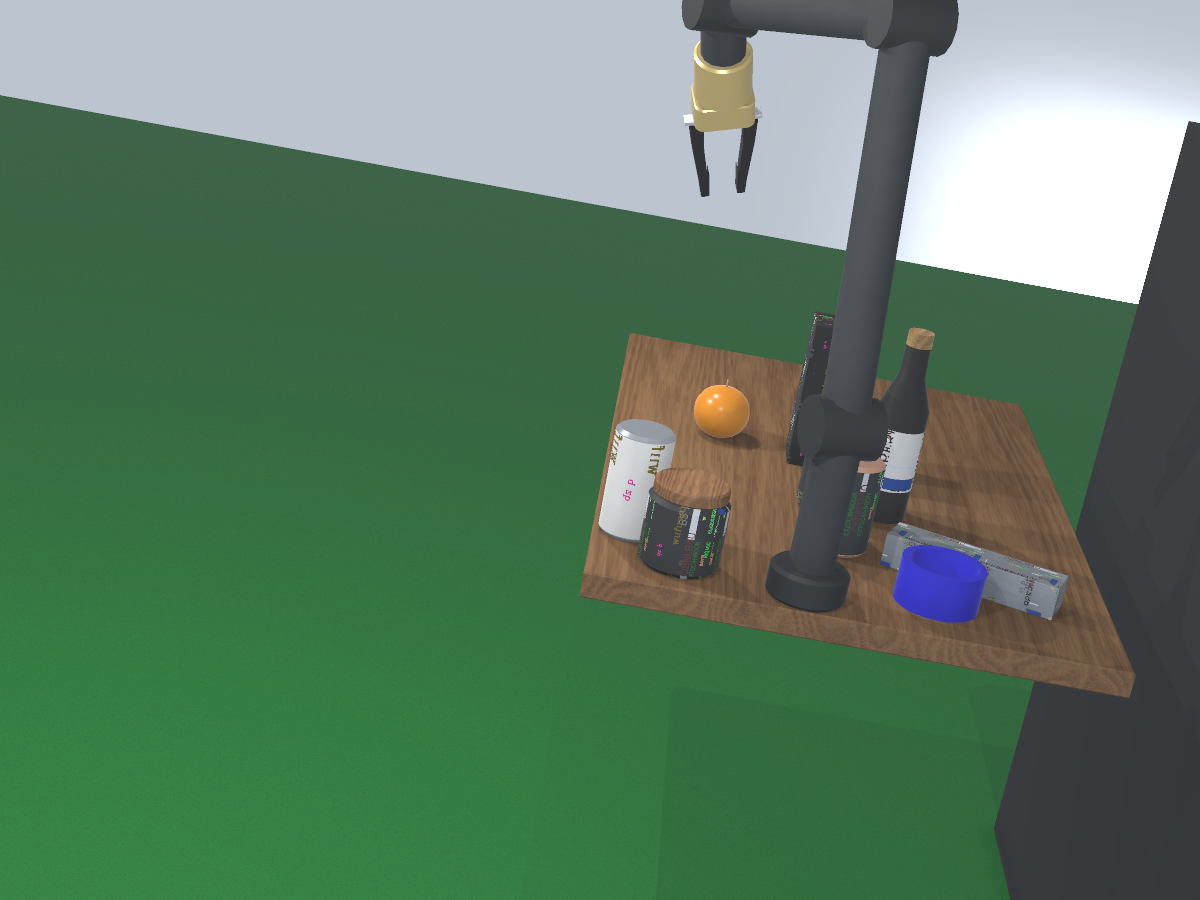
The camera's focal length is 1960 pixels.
Input: What's the camera's distance to the bottle @ [904, 427], in m? Roughly is fine.
Output: 2.3 meters
Input: Can you tell how far the jar @ [685, 523] is from the camera, in m? Roughly is fine.
Output: 2.0 meters
Input: Which sits further from the lens, the spot at [711, 416] or the can @ [633, 475]?
Output: the spot at [711, 416]
Input: How far off is the box @ [1002, 571] from whoever took this picture, in m? Roughly is fine.
Output: 2.1 meters
Input: Which is nearer to us in this shot, the spot at [46, 511] or the spot at [744, 178]?
Output: the spot at [744, 178]
Input: Can you tell how far the spot at [447, 884] is from the camera, in m? Roughly is fine.
Output: 2.7 meters
Input: Which sits in front relative to the camera, the spot at [660, 563] or the spot at [380, 205]?
Output: the spot at [660, 563]
Input: distance camera the spot at [392, 273]
I need it in m. Roughly is fine.
Output: 5.5 meters
